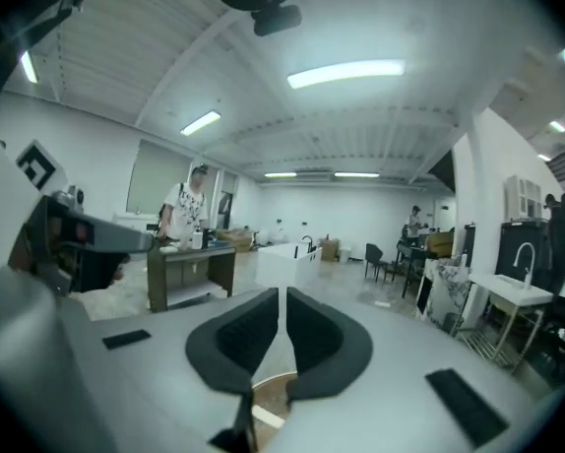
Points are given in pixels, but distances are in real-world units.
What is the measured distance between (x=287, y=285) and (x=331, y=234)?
314.9 centimetres

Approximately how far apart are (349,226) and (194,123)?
4.74m

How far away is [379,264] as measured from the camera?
8.801 ft

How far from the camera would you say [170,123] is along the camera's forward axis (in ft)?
7.31

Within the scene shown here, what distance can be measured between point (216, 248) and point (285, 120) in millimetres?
2391

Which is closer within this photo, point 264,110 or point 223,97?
point 223,97

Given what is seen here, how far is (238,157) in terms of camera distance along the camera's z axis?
400.4cm

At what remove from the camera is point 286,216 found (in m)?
5.49

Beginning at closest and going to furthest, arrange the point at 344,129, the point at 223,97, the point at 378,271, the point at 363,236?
the point at 223,97 < the point at 344,129 < the point at 378,271 < the point at 363,236

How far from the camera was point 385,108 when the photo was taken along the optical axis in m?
1.52

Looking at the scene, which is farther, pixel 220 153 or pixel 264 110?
pixel 220 153

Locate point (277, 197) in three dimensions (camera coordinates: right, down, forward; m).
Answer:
(-0.213, -1.134, 5.696)

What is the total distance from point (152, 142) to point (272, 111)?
2.97 m

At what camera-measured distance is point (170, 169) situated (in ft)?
10.27

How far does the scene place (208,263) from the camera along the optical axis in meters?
1.71

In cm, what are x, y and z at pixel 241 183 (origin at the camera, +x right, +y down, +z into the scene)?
(-149.1, -155.1, 514.1)

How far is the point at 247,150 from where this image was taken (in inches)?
139.00

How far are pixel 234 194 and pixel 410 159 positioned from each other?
17.493 ft

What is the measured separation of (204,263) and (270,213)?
4.30 metres

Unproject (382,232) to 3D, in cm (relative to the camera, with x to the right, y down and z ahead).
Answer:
(300.9, 22.6, 398.8)

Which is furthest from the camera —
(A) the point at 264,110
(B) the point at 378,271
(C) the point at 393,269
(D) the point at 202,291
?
(C) the point at 393,269

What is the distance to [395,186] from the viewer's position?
11.711 ft
